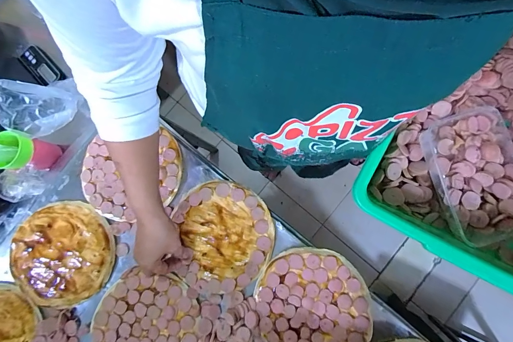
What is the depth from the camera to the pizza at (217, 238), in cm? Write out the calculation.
Opposite edges: (219, 180), (219, 294)
Physical size across the line of sight ≈ 20.9 cm
Apparent size = 294 - 180 = 114 px
Focal length ≈ 290 px
Distance = focal length * physical size / apparent size = 290 * 20.9 / 114 = 53.2 cm
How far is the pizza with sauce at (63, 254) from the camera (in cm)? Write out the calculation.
Opposite edges: (62, 201), (62, 308)
Physical size across the line of sight ≈ 20.4 cm
Apparent size = 308 - 201 = 107 px
Distance = focal length * physical size / apparent size = 290 * 20.4 / 107 = 55.3 cm
